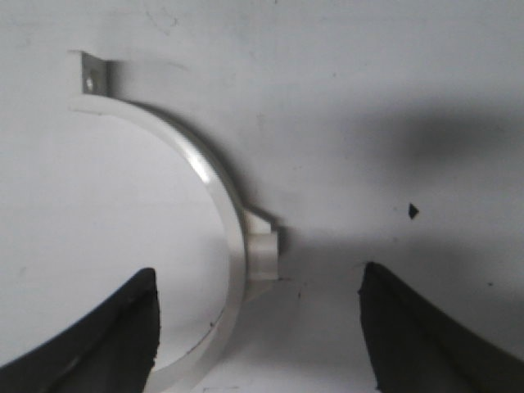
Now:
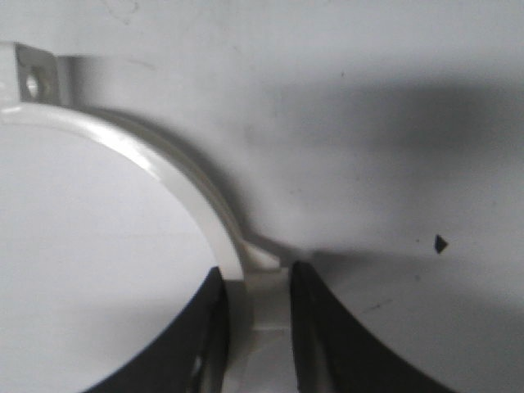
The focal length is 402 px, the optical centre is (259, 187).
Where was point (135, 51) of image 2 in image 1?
[173, 56]
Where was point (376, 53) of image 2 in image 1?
[361, 60]
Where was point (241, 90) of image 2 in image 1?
[256, 87]
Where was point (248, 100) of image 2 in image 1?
[261, 95]
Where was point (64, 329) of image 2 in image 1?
[108, 280]
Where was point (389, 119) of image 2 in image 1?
[372, 112]
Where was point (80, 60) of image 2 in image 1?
[129, 62]
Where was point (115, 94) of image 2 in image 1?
[155, 90]
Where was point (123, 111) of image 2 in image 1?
[161, 103]
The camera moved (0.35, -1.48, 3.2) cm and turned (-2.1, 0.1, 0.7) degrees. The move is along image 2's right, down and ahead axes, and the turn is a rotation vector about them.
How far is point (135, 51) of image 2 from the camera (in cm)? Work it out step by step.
Match in image 1: (173, 56)
Lens distortion: small
Corrected for the turn = (173, 56) rotated by (2.1, -0.1, -0.7) degrees = (169, 41)
Disparity in x = 169 - 135 = 34 px
Pixels from centre = 169 - 259 = -90 px
Depth = (focal length · move right - pixels from centre · move ahead) / disparity = (402 · 0.35 - (-90) · 3.2) / 34 = (140.7 - (-288)) / 34 = 428.7 / 34 = 12.6 cm
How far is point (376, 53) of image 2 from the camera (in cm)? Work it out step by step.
Match in image 1: (361, 60)
Lens distortion: small
Corrected for the turn = (361, 60) rotated by (2.1, -0.1, -0.7) degrees = (360, 42)
Disparity in x = 360 - 376 = -16 px
Pixels from centre = 360 - 259 = 101 px
Depth = (focal length · move right - pixels from centre · move ahead) / disparity = (402 · 0.35 - 101 · 3.2) / (-16) = (140.7 - 323.2) / (-16) = -182.5 / (-16) = 11.4 cm
